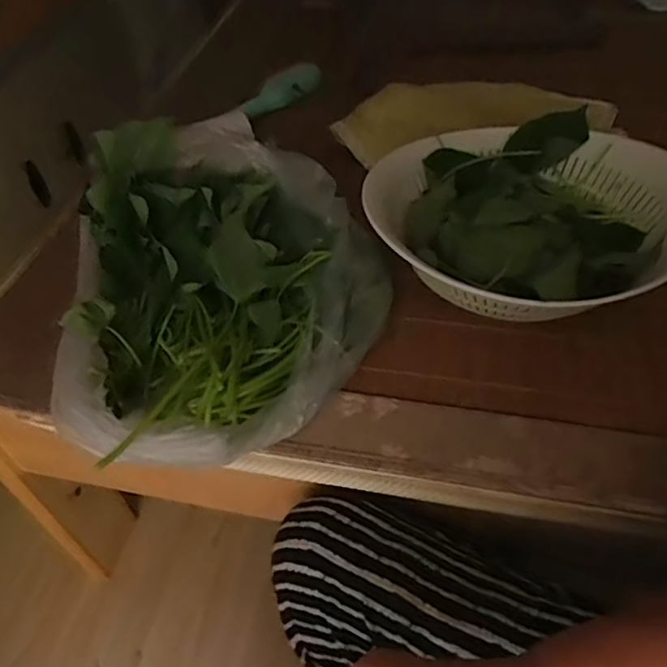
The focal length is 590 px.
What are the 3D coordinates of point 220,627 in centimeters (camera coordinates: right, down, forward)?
(-15.4, 40.0, 80.4)

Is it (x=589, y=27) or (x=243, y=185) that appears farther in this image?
(x=589, y=27)

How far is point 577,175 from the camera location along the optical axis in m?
0.57

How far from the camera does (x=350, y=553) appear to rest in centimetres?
44.0

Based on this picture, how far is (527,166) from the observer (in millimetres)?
580

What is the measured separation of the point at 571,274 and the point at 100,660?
2.532 feet

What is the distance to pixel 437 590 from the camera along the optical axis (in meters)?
0.41

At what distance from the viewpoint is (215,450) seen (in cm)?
41.3

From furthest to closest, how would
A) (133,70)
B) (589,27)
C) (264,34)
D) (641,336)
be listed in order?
(133,70), (264,34), (589,27), (641,336)

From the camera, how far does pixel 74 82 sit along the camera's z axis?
5.417 ft

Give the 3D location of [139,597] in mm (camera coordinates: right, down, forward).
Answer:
(-273, 373, 833)

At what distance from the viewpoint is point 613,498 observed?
1.372 ft

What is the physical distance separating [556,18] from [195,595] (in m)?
0.93

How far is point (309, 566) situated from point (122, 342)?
0.22 m

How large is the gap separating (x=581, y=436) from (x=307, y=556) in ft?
0.75

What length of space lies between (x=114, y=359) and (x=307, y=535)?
0.20m

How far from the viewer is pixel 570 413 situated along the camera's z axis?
0.47 meters

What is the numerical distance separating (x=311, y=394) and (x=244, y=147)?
22.8cm

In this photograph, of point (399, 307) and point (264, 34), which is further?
point (264, 34)

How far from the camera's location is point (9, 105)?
167.5cm

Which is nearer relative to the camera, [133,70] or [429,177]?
[429,177]

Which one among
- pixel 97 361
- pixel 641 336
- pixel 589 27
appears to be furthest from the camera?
pixel 589 27

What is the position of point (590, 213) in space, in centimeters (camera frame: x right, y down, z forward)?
(24.3, -11.3, 55.9)
